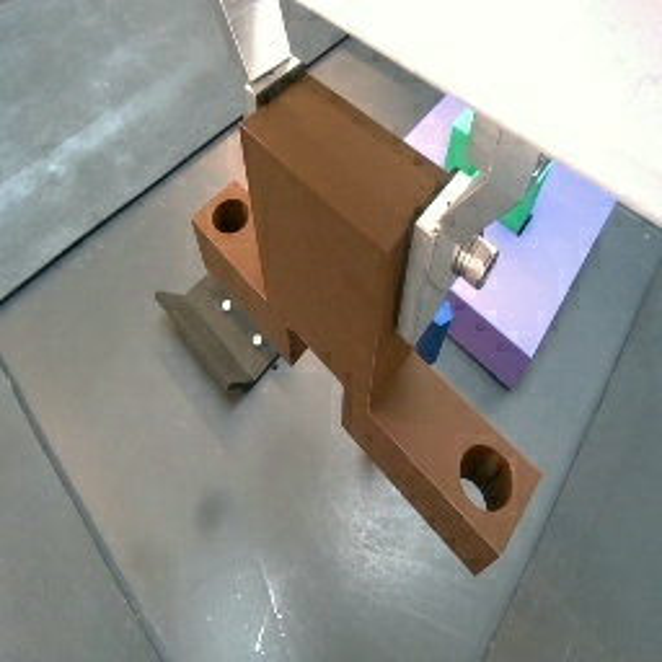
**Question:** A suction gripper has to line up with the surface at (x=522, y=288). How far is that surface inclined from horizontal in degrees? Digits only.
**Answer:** 1

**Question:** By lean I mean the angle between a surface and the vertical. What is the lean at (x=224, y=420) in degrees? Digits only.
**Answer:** 90

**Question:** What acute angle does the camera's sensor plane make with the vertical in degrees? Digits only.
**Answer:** 57

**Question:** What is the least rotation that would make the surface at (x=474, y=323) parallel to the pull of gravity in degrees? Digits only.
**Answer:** 0

